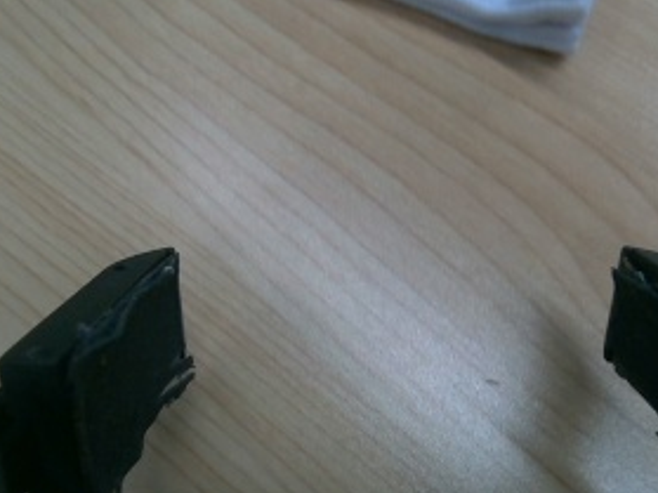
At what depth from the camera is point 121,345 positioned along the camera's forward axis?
0.07 m

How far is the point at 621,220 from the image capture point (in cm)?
12.2

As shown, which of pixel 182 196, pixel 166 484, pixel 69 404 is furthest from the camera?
pixel 182 196

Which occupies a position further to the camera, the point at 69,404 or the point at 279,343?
the point at 279,343

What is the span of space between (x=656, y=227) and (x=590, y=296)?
26 millimetres

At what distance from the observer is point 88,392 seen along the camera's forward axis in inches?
2.52

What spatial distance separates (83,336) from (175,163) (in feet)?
0.24

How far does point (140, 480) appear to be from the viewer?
10.3cm

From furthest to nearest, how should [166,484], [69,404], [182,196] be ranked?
[182,196]
[166,484]
[69,404]

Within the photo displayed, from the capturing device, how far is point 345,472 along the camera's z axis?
0.336ft

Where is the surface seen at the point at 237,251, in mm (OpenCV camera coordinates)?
(-22, 1, 122)

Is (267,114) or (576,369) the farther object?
(267,114)

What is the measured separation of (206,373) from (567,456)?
3.02 inches

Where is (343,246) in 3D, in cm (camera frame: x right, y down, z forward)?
(0.3, 0.0, 12.1)

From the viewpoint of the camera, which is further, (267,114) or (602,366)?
(267,114)

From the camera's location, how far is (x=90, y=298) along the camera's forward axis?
0.07m

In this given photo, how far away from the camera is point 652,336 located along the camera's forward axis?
78 millimetres

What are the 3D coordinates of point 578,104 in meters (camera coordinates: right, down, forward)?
(0.068, -0.039, 0.136)

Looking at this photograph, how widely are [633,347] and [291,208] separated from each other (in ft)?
0.26

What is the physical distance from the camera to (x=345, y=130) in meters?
0.13

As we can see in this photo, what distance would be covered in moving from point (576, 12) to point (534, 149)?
0.04m

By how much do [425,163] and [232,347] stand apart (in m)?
0.07

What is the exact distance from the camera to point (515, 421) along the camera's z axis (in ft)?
0.34
